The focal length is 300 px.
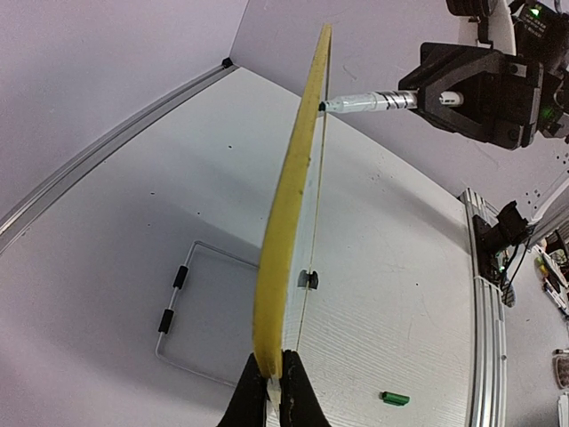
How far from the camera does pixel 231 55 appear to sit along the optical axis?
0.76 m

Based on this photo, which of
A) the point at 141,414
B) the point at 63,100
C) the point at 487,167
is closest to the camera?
the point at 141,414

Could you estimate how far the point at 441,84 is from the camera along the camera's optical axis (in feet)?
0.49

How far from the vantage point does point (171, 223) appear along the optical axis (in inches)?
15.35

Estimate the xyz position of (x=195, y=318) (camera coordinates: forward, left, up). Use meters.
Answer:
(0.324, 0.094, -0.127)

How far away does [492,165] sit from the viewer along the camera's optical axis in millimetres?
659

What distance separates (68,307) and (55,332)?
0.03 metres

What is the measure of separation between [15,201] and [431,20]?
2.736 ft

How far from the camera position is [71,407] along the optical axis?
0.21m

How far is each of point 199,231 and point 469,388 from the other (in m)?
0.51

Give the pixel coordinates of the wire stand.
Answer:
(182, 307)

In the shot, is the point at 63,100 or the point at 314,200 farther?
the point at 314,200

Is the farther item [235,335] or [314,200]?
[314,200]

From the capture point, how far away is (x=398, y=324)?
0.41 meters

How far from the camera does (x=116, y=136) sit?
45.8 centimetres

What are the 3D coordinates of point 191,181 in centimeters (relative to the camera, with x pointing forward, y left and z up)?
(44.4, 12.9, 4.0)

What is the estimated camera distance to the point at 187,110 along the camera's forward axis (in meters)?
0.55

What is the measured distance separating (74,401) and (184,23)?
61.7cm
